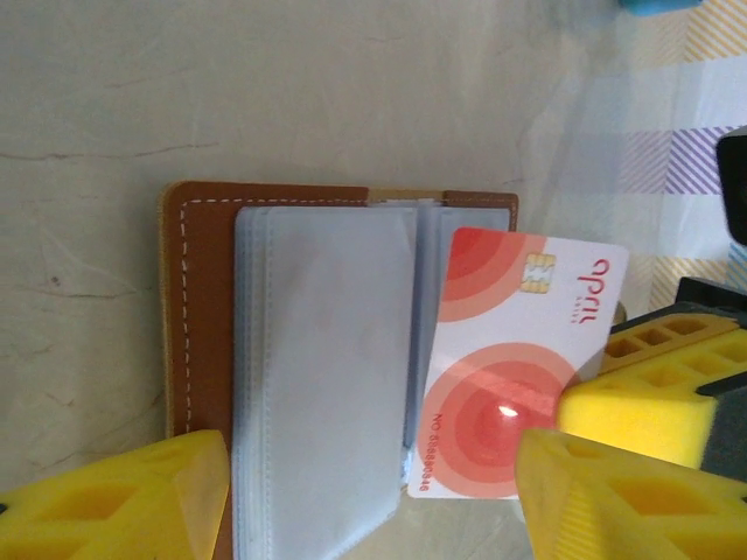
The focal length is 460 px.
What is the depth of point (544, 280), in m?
0.13
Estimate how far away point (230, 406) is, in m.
0.09
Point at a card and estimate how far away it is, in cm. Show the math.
Pixel: (528, 300)
Endpoints: (431, 356), (576, 382)
Span in pixels = √((576 - 431)² + (382 - 356)²) = 147 px
Physical span ≈ 4.6 cm
Depth = focal length × physical span / span in pixels = 460 × 4.6 / 147 = 14.4 cm
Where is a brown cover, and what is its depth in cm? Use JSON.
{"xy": [199, 210], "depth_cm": 8.3}
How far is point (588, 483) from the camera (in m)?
0.07
